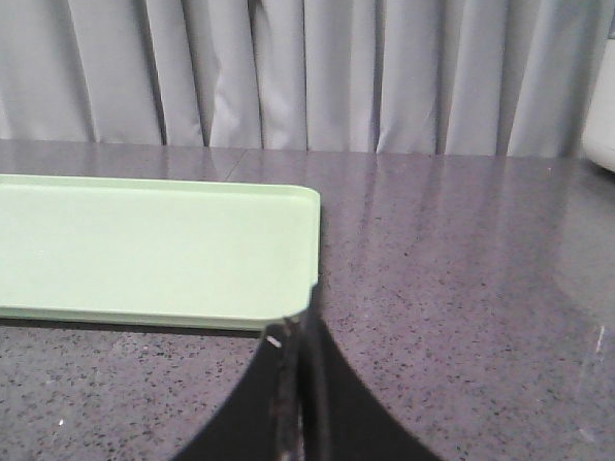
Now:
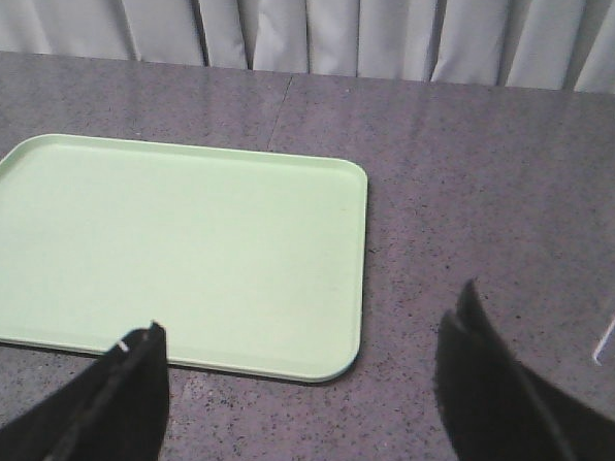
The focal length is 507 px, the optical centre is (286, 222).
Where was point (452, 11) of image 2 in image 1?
[388, 88]
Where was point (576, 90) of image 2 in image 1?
[508, 155]
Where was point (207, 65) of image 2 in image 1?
[165, 144]
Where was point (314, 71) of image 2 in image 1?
[267, 146]
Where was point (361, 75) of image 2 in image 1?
[312, 149]
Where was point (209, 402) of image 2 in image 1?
[143, 355]
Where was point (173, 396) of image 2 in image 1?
[100, 351]
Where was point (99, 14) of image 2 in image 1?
[63, 100]
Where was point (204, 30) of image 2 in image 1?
[163, 112]
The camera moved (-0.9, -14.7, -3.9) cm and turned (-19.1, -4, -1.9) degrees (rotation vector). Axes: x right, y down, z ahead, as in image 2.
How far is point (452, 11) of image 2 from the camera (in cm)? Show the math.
Match in image 1: (388, 88)
Lens distortion: small
Without the rotation = (388, 88) rotated by (19.1, 4, 1.9) degrees = (454, -119)
Disparity in y = -119 - 11 = -130 px
Pixels from centre = -119 - 222 = -341 px
Depth = (focal length * move down - pixels from centre * move ahead) / disparity = (507 * (-14.7) - (-341) * (-3.9)) / (-130) = (-7452.9 - 1329.9) / (-130) = -8782.8 / (-130) = 67.6 cm
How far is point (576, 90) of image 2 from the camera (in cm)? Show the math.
Match in image 1: (508, 155)
Lens distortion: small
Without the rotation = (508, 155) rotated by (19.1, 4, 1.9) degrees = (585, -29)
Disparity in y = -29 - 90 = -119 px
Pixels from centre = -29 - 222 = -251 px
Depth = (focal length * move down - pixels from centre * move ahead) / disparity = (507 * (-14.7) - (-251) * (-3.9)) / (-119) = (-7452.9 - 978.9) / (-119) = -8431.8 / (-119) = 70.9 cm
